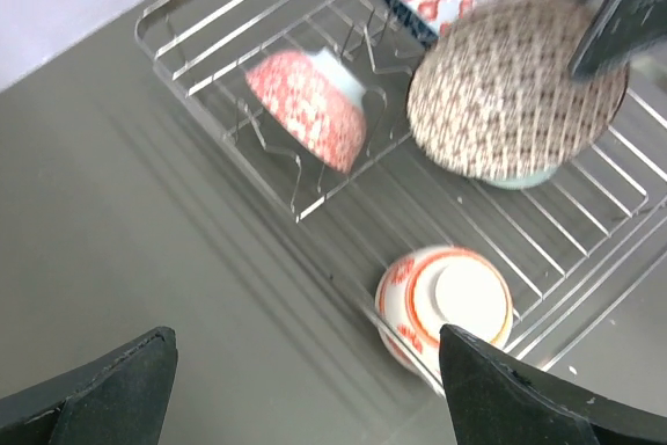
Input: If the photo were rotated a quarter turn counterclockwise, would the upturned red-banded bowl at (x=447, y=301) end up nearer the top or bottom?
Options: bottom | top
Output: top
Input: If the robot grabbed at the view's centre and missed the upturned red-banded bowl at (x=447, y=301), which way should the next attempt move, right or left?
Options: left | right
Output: right
